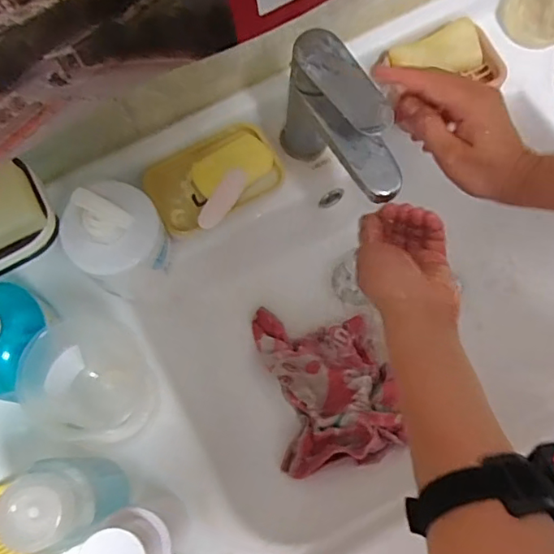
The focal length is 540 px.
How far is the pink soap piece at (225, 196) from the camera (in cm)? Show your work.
Edges: (242, 170), (202, 228)
Actual span ≈ 7.0 cm
Span in the image = sqrt((242 - 202)^2 + (228 - 170)^2) = 70 px
Distance = focal length * actual span / span in the image = 540 * 7.0 / 70 = 54.0 cm
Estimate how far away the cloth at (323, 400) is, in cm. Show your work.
Edges: (263, 307), (299, 478)
Actual span ≈ 19.4 cm
Span in the image = sqrt((299 - 263)^2 + (478 - 307)^2) = 175 px
Distance = focal length * actual span / span in the image = 540 * 19.4 / 175 = 59.9 cm
